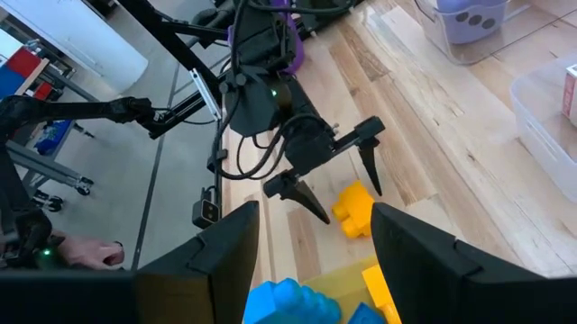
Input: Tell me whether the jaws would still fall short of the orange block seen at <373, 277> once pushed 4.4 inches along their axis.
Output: Yes.
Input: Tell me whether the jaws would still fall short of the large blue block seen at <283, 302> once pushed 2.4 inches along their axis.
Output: Yes.
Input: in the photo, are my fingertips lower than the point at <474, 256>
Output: No.
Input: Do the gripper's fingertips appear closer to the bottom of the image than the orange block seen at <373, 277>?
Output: No.
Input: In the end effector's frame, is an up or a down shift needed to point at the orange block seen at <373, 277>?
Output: Down.
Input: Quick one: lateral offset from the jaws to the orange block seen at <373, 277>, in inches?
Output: Right 3.0 inches.
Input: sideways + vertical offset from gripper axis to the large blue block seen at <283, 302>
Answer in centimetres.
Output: Left 1.6 centimetres / down 16.5 centimetres.
